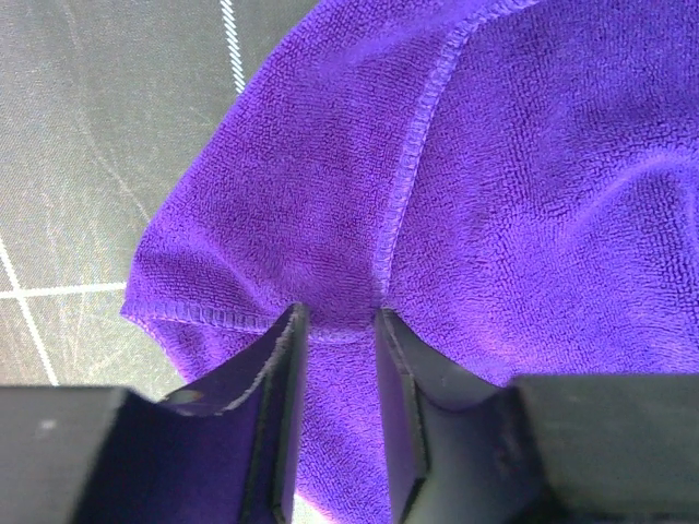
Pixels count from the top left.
sensor-to-surface at column 220, row 97 distance: 5.4 inches
nearest to cam (the surface at column 186, row 393|the surface at column 57, row 91): The surface at column 186, row 393
the surface at column 261, row 489 depth from viewpoint: 2.7 inches
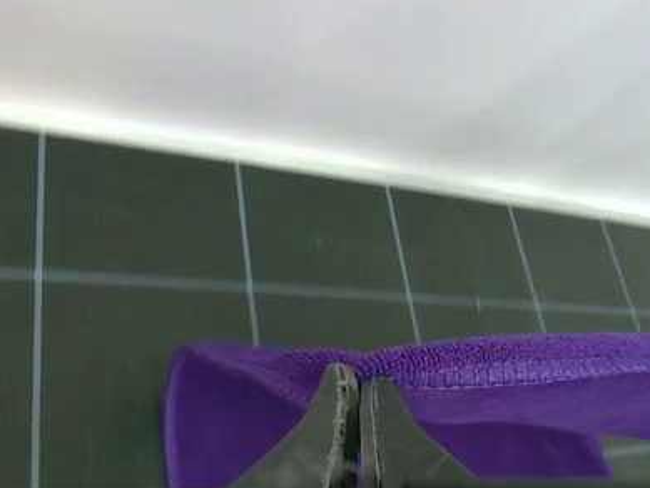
sensor-to-surface at column 152, row 448 distance: 11.7 inches
nearest to cam (the surface at column 52, row 72|the surface at column 426, row 321): The surface at column 52, row 72
the surface at column 575, row 191 depth from viewpoint: 20.8 inches
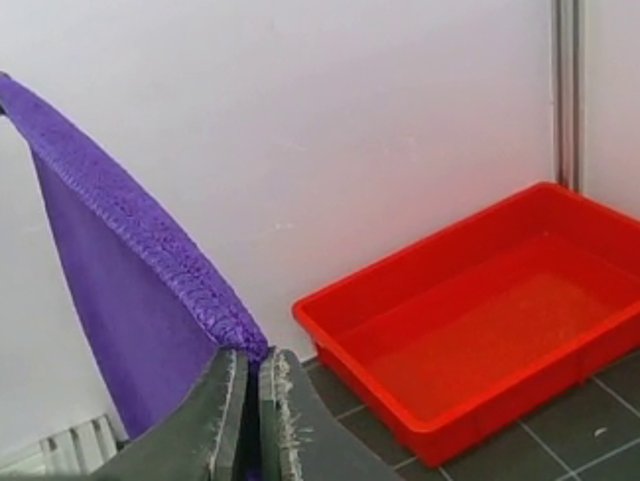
sensor-to-surface at column 583, row 10 distance: 39.6 inches
nearest to cam (the surface at column 211, row 28|the surface at column 365, row 310): The surface at column 211, row 28
the surface at column 455, row 351 depth from viewpoint: 38.5 inches
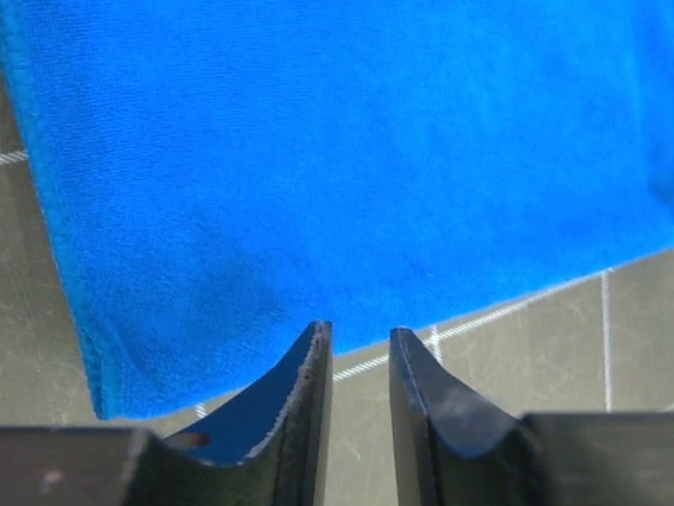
sensor-to-surface at column 343, row 34 distance: 7.6 inches
nearest to cam (the surface at column 563, row 353|the surface at column 364, row 105): The surface at column 364, row 105
the surface at column 174, row 254 depth from viewpoint: 7.1 inches
